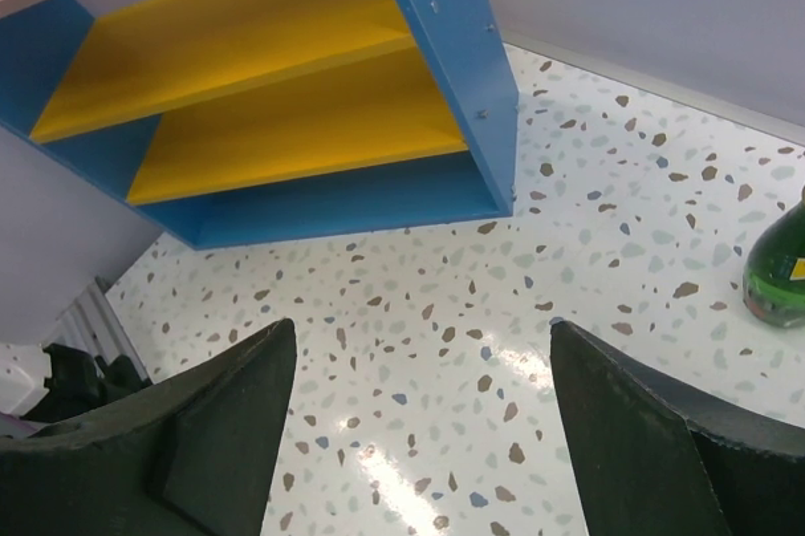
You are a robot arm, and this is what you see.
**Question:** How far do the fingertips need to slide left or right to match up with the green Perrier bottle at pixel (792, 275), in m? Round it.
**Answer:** 0.27 m right

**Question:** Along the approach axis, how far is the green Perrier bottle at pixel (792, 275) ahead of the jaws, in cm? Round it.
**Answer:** 16 cm

